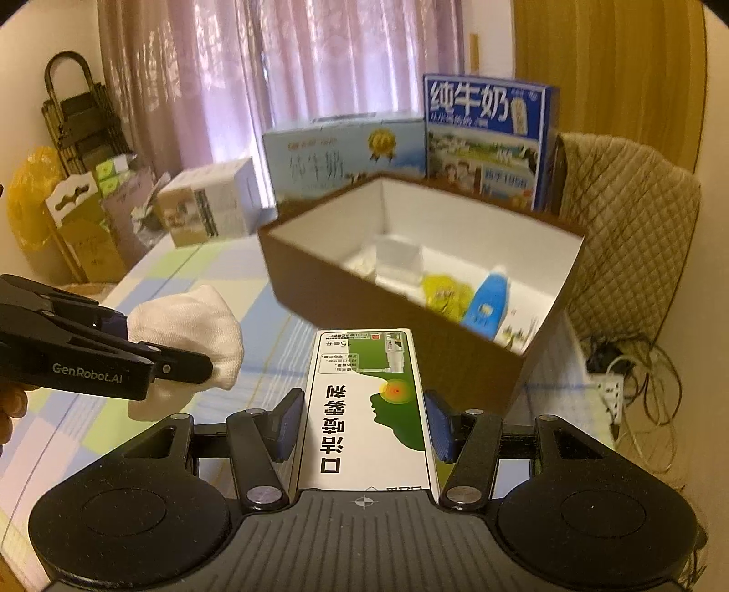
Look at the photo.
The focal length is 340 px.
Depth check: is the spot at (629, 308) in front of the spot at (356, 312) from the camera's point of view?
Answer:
No.
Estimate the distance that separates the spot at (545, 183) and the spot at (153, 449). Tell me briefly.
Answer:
Around 59.0 centimeters.
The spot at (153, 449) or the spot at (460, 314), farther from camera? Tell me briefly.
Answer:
the spot at (460, 314)
